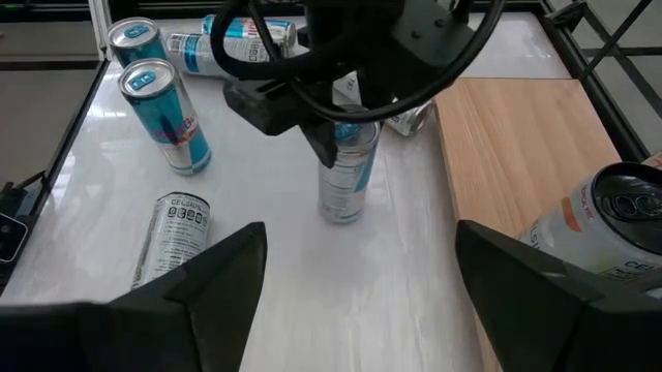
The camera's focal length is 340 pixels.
side offset from the gripper to the silver can near <598, 231>: right 13 centimeters
gripper line-up move for the slim silver-and-blue canned beverage near <134, 34>: left 22 centimeters, up 8 centimeters
approach-axis distance from the gripper tips to the slim silver-and-blue canned beverage near <134, 34>: 28 centimeters
